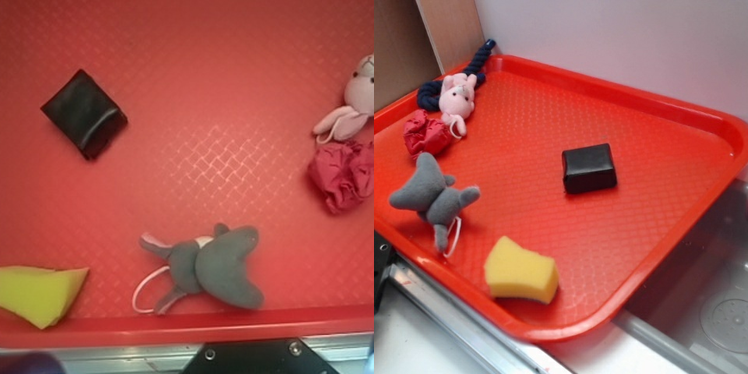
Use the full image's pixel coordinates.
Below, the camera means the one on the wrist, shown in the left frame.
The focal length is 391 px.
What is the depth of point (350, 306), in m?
0.281
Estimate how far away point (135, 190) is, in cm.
28.7
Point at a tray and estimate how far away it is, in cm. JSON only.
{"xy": [223, 21], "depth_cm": 29.4}
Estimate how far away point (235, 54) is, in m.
0.293
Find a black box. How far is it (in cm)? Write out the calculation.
Pixel: (84, 112)
Edge pixels: (65, 135), (107, 96)
Span in pixels = sqrt((107 - 65)**2 + (135 - 96)**2) = 57 px
Real span ~ 4.1 cm
Depth = focal length * real span / span in pixels = 391 * 4.1 / 57 = 28.1 cm
